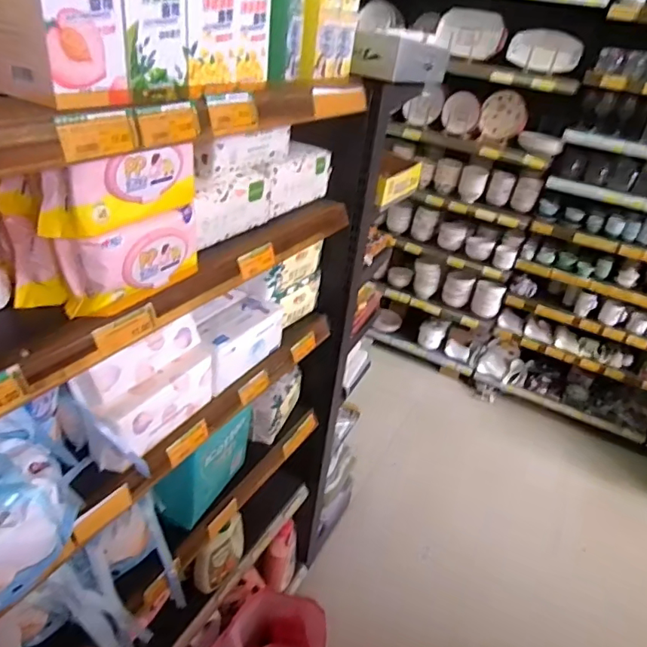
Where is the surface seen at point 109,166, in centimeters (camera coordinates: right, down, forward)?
(-21.9, -16.0, 52.4)

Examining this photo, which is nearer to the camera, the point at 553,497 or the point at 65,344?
the point at 65,344

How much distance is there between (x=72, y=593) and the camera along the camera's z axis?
0.768 metres

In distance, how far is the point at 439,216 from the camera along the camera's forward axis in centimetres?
251.5

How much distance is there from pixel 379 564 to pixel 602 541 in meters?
1.047

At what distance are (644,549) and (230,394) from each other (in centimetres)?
224.0

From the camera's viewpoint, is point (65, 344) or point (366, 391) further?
point (366, 391)

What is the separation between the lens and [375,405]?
2.704 metres

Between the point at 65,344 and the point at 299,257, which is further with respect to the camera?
the point at 299,257

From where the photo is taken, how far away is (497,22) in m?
2.105

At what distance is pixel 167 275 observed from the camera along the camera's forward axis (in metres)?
0.633

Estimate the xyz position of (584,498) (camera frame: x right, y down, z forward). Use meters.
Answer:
(1.281, 0.864, 2.401)

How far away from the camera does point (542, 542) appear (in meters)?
2.374

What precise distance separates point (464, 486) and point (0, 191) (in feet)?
8.094

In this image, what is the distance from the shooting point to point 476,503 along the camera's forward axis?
2.504 metres

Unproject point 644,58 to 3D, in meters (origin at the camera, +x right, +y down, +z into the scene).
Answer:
(1.200, -0.984, 1.907)

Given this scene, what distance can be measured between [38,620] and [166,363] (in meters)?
0.436

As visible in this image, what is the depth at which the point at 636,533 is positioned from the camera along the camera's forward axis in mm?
2232

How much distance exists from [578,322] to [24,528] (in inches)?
95.25

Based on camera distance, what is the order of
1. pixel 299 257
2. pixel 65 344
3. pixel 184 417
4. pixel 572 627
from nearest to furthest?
pixel 65 344 < pixel 184 417 < pixel 299 257 < pixel 572 627

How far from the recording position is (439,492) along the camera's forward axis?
2.523 meters

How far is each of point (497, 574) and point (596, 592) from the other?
1.388 ft

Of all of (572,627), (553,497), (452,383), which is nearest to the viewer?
(572,627)
